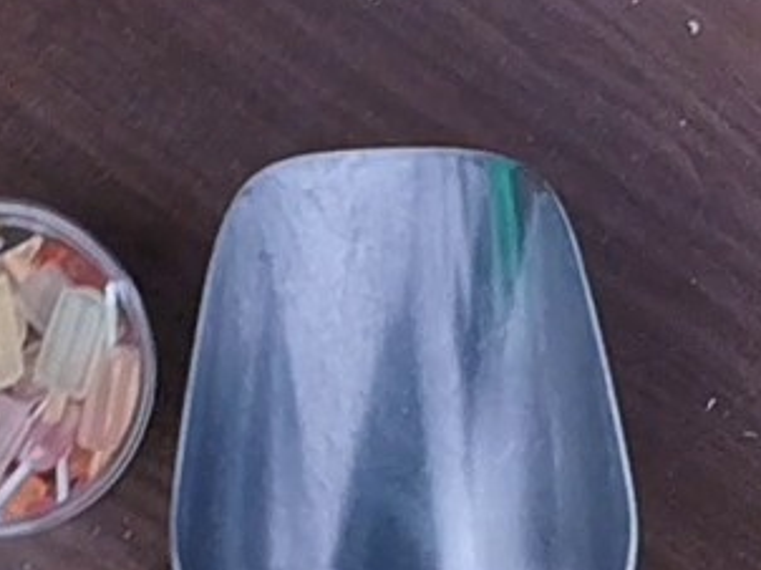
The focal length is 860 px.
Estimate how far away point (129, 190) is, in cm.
27.1
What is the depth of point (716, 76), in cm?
36.0
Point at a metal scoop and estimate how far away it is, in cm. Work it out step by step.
Position in the image: (401, 546)
Endpoints: (175, 540), (636, 540)
Apparent span = 636 - 175 = 461 px
Real span ~ 5.7 cm
Depth = focal length * real span / apparent span = 860 * 5.7 / 461 = 10.6 cm
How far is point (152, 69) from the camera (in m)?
0.28
